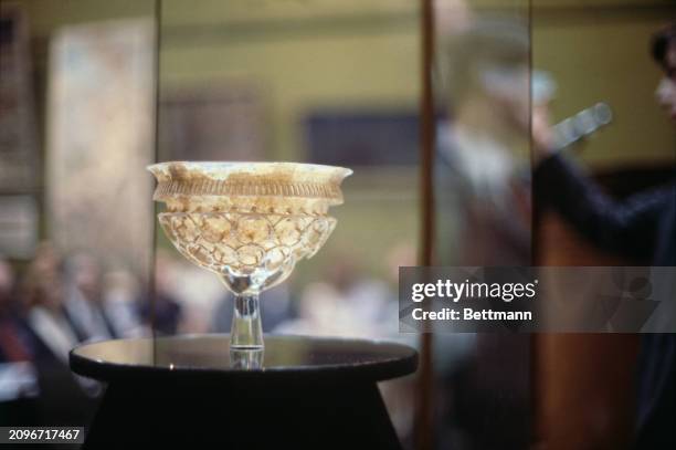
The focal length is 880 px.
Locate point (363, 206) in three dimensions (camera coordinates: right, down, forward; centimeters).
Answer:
(15, -11, 521)

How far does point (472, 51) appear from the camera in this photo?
2607 millimetres

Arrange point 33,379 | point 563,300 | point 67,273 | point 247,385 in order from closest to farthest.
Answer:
point 247,385 < point 563,300 < point 33,379 < point 67,273

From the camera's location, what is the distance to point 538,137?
231cm

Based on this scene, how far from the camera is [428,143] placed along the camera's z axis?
2311 millimetres

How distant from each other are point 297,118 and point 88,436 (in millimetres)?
4208

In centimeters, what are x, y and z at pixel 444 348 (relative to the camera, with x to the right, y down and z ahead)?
(30, 34, 243)

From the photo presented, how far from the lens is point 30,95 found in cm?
518

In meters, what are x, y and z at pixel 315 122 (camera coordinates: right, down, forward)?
(-0.14, -0.62, 5.31)

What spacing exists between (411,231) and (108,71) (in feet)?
6.55

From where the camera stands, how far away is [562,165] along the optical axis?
2287 millimetres

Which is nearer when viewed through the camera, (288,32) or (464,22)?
(464,22)

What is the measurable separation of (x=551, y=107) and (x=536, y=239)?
0.36 meters

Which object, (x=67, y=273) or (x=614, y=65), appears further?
(x=67, y=273)

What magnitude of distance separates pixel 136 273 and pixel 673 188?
10.7ft

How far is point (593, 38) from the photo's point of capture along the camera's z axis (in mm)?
3895

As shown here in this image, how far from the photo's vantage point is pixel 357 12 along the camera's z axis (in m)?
5.14

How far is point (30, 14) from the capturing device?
13.5ft

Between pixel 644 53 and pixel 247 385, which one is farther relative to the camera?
pixel 644 53

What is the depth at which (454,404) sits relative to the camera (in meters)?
2.52

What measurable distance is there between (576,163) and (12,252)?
11.2ft

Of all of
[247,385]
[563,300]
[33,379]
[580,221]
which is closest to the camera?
[247,385]

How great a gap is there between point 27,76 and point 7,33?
0.49 meters
